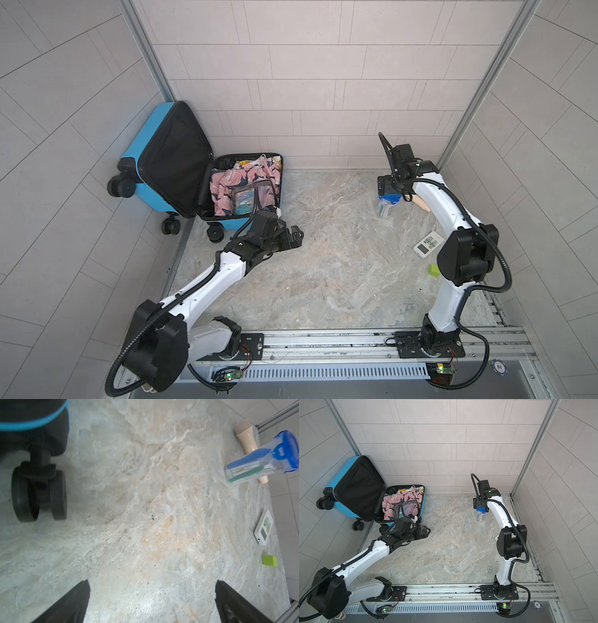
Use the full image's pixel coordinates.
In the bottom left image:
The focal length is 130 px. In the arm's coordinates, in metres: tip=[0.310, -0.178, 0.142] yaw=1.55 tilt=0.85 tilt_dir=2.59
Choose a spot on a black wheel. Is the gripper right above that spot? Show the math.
Black wheel: pixel (38, 496)
Spot straight below the gripper: (108, 564)
Error right in the image: about -0.089 m
Error up in the image: about 0.076 m
Image right, in the arm's axes = (cos(yaw), sin(yaw)) = (cos(1.55), sin(1.55)) = (0.021, 1.000)
Image up, in the arm's axes = (-sin(yaw), cos(yaw)) = (-1.000, 0.021)
Move = error right * image right + error up * image up = -0.089 * (0.021, 1.000) + 0.076 * (-1.000, 0.021) = (-0.078, -0.087) m
Target = tip + move = (0.310, -0.178) + (-0.078, -0.087) = (0.232, -0.265) m
Length of the move = sqrt((-0.078)^2 + (-0.087)^2) = 0.117 m
Lined up (within 0.02 m)? 0.117 >= 0.02, so no
